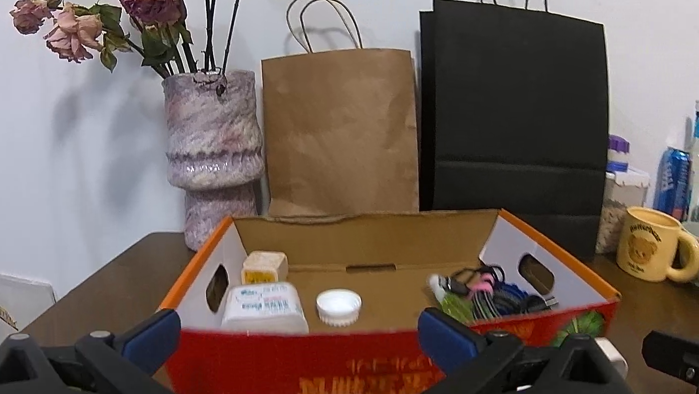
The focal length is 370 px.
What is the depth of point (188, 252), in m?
0.51
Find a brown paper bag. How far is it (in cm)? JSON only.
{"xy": [340, 136], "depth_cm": 47.0}
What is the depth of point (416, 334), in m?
0.20
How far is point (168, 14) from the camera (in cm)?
34.5
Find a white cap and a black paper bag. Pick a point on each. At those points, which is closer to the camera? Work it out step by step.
White cap: at (338, 307), depth: about 32.7 cm
Black paper bag: at (515, 111), depth: about 38.2 cm
Compare the depths: 32.7 < 38.2
Closer: white cap
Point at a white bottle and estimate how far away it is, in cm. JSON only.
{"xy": [263, 308], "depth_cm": 27.6}
